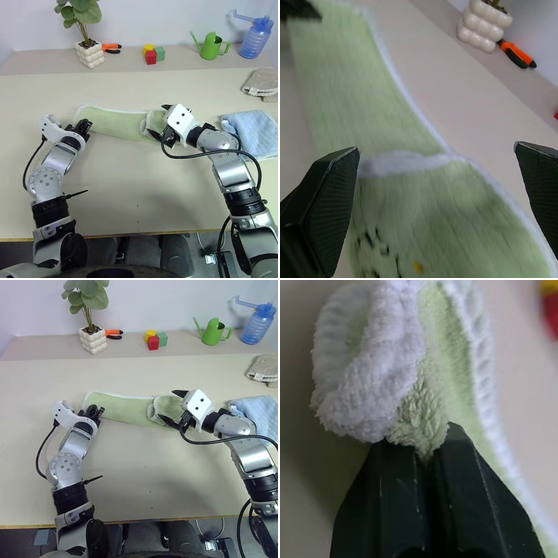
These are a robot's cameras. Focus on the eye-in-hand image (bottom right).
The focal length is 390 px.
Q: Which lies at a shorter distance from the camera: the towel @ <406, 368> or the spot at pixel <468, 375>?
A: The towel @ <406, 368>.
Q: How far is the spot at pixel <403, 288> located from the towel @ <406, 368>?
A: About 24 millimetres.
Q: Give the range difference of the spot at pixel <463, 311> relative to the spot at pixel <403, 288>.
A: About 30 millimetres.
